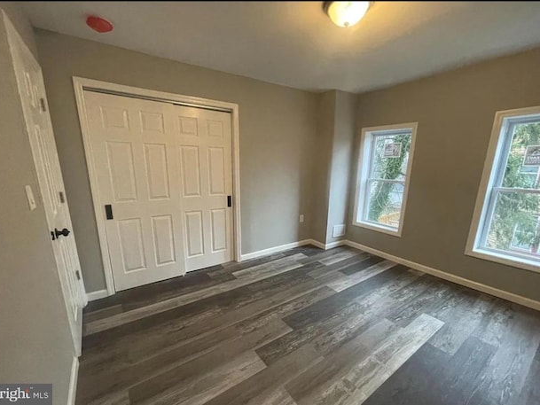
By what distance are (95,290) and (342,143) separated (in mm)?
3347

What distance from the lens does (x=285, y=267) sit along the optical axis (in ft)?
9.32

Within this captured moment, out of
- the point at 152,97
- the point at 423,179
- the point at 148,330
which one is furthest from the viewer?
the point at 423,179

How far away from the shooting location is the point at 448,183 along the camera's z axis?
95.7 inches

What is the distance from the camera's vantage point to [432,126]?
2.50m

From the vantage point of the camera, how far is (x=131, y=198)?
2.19 meters

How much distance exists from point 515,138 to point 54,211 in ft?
12.6

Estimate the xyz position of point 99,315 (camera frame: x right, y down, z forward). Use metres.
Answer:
(-1.47, 0.98, 1.94)

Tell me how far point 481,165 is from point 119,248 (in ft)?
12.0

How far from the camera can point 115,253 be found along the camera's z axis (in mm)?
2199

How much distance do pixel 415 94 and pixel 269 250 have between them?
2671 mm

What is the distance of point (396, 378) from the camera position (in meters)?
1.39

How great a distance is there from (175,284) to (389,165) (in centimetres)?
309

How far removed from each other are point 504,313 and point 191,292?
291 centimetres

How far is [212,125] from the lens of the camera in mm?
2529

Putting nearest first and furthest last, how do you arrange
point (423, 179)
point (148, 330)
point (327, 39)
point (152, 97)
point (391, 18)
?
1. point (391, 18)
2. point (327, 39)
3. point (148, 330)
4. point (152, 97)
5. point (423, 179)

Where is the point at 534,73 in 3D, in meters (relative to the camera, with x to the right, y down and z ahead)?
(2.21, -1.08, 1.86)

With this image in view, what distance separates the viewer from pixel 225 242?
115 inches

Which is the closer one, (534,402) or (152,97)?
(534,402)

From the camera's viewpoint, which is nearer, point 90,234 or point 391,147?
point 90,234

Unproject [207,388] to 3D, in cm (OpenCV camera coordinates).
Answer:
(-37, 111, 133)

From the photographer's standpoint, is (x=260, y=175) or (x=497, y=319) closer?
(x=497, y=319)

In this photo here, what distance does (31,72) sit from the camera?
4.65ft
